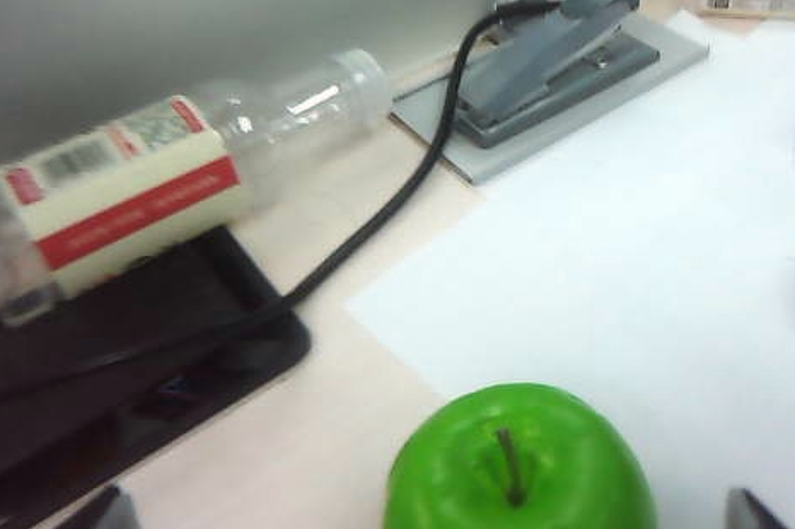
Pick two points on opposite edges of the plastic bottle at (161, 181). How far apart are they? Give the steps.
Physical size ≈ 6.0 cm
Endpoints: (129, 114), (188, 237)
Size in the image = sqrt((188 - 129)^2 + (237 - 114)^2) = 136 px
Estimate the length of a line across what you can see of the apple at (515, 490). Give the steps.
Physical size ≈ 7.3 cm
Endpoints: (388, 490), (649, 490)
Size in the image = 649 - 388 = 261 px
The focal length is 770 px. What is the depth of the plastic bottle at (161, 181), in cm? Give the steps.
Distance from the camera = focal length * physical size / size in the image = 770 * 6.0 / 136 = 34.0 cm
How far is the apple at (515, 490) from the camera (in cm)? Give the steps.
Distance from the camera = focal length * physical size / size in the image = 770 * 7.3 / 261 = 21.5 cm
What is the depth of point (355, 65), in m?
0.403
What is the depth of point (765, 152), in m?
0.409
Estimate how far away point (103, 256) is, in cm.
32.9
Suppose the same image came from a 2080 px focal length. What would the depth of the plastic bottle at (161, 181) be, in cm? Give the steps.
Distance from the camera = focal length * physical size / size in the image = 2080 * 6.0 / 136 = 91.8 cm
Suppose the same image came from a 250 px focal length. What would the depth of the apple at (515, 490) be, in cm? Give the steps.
Distance from the camera = focal length * physical size / size in the image = 250 * 7.3 / 261 = 7.0 cm
